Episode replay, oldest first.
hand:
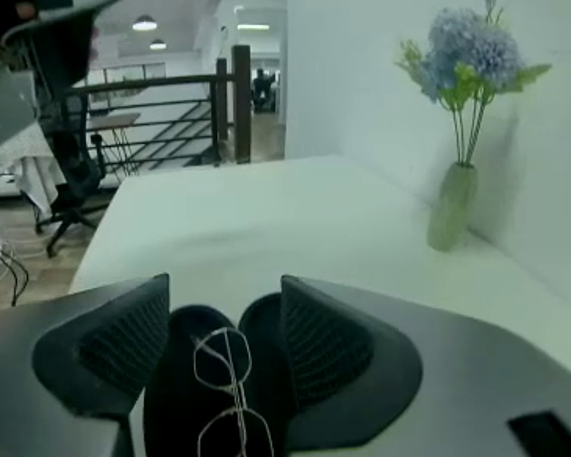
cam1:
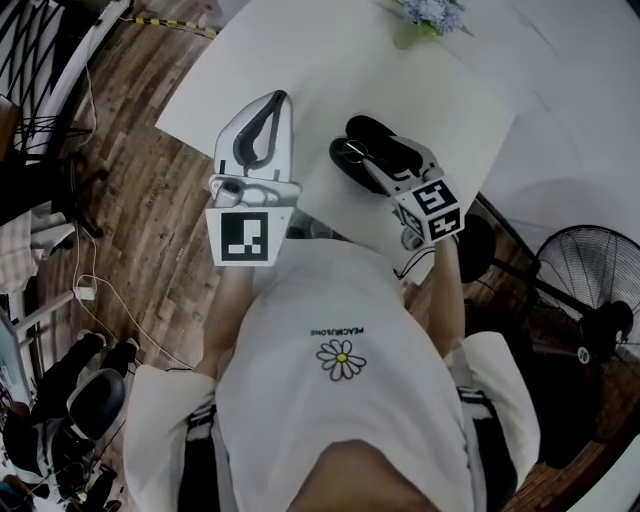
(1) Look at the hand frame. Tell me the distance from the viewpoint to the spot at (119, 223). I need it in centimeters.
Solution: 33.3 cm.
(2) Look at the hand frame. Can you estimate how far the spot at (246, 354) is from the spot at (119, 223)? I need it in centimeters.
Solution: 29.5 cm.
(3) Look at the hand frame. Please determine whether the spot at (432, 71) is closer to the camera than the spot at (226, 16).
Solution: Yes.
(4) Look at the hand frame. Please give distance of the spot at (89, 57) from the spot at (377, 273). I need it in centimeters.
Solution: 38.9 cm.
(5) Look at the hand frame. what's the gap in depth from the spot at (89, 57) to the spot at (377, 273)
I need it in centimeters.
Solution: 18.8 cm.
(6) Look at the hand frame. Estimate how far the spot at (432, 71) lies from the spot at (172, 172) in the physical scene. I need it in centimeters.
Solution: 52.8 cm.
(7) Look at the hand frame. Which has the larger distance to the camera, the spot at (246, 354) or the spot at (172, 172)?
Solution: The spot at (172, 172).
